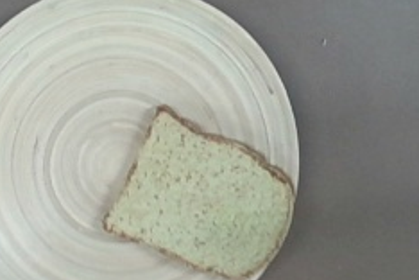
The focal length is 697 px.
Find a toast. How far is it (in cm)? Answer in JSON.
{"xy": [203, 196], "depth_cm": 59.5}
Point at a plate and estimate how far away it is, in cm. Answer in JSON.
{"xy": [34, 185], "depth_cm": 60.9}
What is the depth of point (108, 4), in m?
0.57
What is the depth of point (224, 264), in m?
0.60
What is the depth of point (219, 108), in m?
0.60
